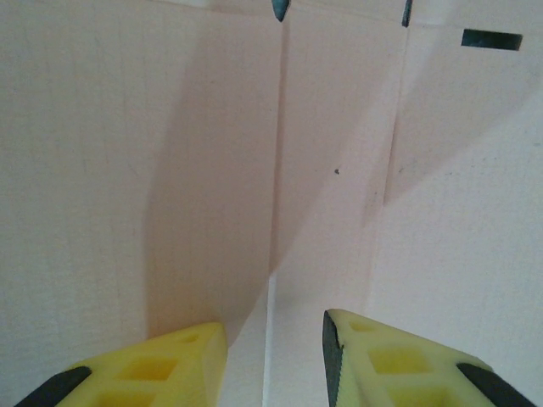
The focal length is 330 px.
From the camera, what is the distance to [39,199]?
0.068m

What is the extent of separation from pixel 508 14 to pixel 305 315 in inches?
4.20

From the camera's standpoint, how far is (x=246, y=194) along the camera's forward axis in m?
0.085

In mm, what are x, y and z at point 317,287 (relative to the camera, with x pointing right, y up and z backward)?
(15, -25, -101)

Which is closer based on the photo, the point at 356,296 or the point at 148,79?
the point at 148,79

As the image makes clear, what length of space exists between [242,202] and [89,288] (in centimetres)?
4.1

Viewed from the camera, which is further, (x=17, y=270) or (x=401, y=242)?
(x=401, y=242)

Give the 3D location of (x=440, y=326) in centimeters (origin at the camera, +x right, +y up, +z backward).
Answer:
(6.6, -4.7, -12.6)

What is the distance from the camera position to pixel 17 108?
0.063 m

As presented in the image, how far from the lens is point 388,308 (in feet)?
0.374

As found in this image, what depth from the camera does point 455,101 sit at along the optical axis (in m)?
0.099

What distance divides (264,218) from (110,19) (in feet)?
0.180

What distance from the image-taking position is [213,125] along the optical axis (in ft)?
0.252

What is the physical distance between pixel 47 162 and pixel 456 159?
0.365 feet

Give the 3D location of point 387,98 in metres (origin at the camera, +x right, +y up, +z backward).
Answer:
(0.033, 0.029, -0.091)

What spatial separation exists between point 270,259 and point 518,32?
100 millimetres

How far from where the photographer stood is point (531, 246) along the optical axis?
0.131m

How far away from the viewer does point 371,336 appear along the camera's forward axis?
7.4 cm

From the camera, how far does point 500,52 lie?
0.324 feet

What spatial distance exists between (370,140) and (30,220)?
8.4 cm

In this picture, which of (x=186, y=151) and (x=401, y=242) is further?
(x=401, y=242)
